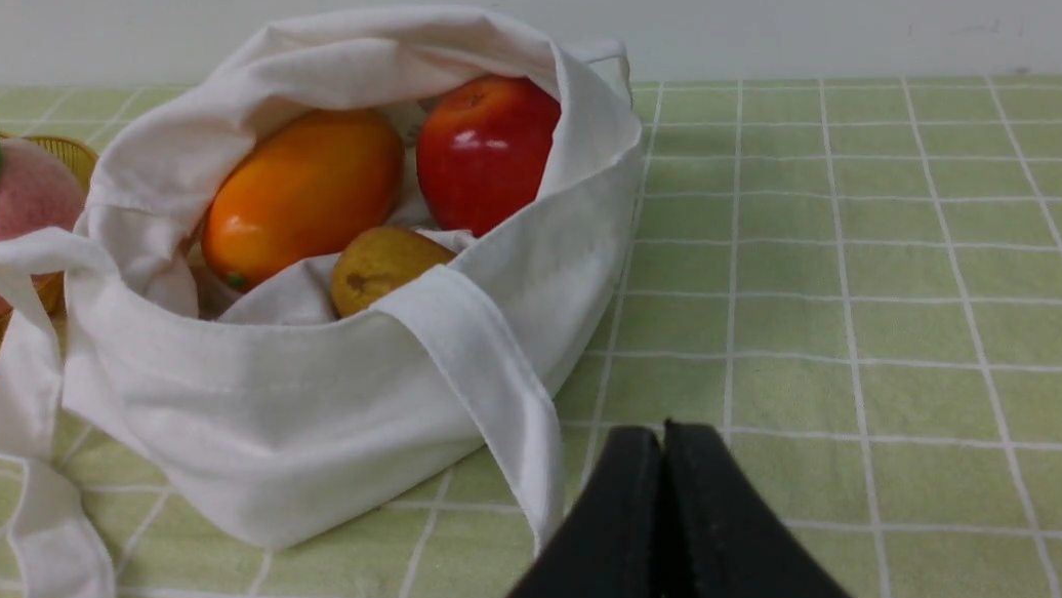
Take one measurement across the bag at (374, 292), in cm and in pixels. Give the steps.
True span ≈ 22.0 cm
Edge pixels: (8, 331), (623, 266)
Span in pixels = √((623 − 8)² + (331 − 266)²) = 618 px
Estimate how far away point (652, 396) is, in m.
0.349
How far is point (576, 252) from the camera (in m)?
0.311
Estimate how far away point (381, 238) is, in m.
0.356
